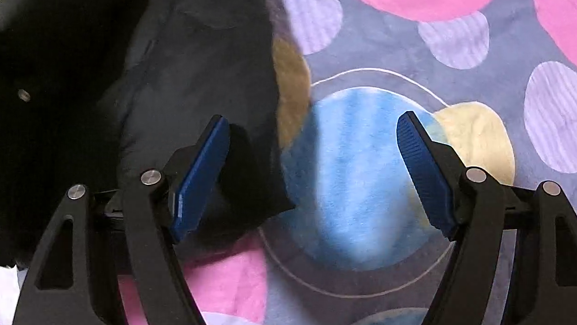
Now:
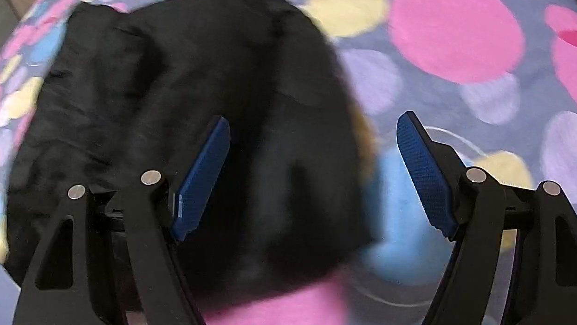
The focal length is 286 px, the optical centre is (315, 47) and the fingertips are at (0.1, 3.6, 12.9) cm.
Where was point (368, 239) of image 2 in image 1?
[289, 205]
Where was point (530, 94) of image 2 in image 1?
[505, 37]
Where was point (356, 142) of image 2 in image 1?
[288, 85]
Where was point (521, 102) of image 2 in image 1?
[492, 44]
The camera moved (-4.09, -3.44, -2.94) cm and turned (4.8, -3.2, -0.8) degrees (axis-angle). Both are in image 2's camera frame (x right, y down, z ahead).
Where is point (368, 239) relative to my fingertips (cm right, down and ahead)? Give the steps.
In image 1: (289, 205)
Lens distortion: too large to triangulate
Depth by eye ≈ 15.2 cm
Right of the camera ≈ 3.4 cm
Down from the camera ≈ 12.4 cm
From the fingertips = (right, down, depth) − fingertips = (3.4, 12.4, 15.2) − (0.1, 3.6, 12.9) = (3.3, 8.8, 2.3) cm
Is that point where the fingertips would close? no
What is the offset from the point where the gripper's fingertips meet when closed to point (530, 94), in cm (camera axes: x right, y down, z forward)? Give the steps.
In image 1: (505, 37)
Lens distortion: too large to triangulate
Depth by eye ≈ 21.3 cm
Right of the camera ≈ 20.5 cm
Down from the camera ≈ 4.5 cm
From the fingertips = (right, down, depth) − fingertips = (20.5, 4.5, 21.3) − (0.1, 3.6, 12.9) = (20.4, 0.9, 8.4) cm
Is that point where the fingertips would close? no
